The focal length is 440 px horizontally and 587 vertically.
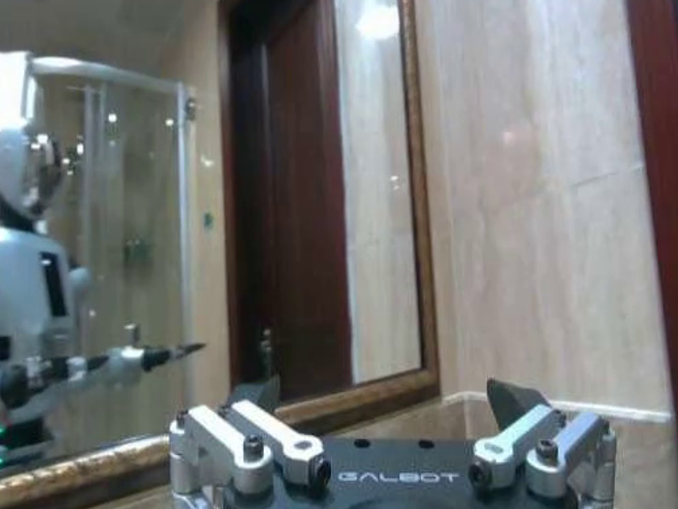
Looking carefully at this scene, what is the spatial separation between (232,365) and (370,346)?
2.436 ft

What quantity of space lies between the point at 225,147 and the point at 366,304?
3.001ft

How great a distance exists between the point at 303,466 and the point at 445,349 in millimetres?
795

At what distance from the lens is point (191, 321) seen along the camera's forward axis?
6.336 feet

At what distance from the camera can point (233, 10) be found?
1.76 meters

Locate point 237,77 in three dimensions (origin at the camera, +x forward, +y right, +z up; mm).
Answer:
(1806, -417, 546)

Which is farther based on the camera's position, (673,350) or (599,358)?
(599,358)

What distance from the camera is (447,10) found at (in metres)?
0.97

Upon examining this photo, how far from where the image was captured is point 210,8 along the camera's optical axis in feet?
6.27

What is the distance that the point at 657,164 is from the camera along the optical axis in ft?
2.01

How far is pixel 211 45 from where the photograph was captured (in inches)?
74.29

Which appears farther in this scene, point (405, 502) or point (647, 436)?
point (647, 436)

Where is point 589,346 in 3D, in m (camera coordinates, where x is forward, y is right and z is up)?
(0.706, 0.416, -0.115)

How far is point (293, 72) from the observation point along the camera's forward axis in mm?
1591

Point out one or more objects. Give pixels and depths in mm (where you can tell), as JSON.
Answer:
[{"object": "beige tiled wall", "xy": [532, 186], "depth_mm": 797}, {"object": "gold-framed mirror", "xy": [195, 252]}]

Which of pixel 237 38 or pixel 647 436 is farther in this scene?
pixel 237 38

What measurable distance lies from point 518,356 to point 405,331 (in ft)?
0.95

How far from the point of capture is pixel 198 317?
1913mm
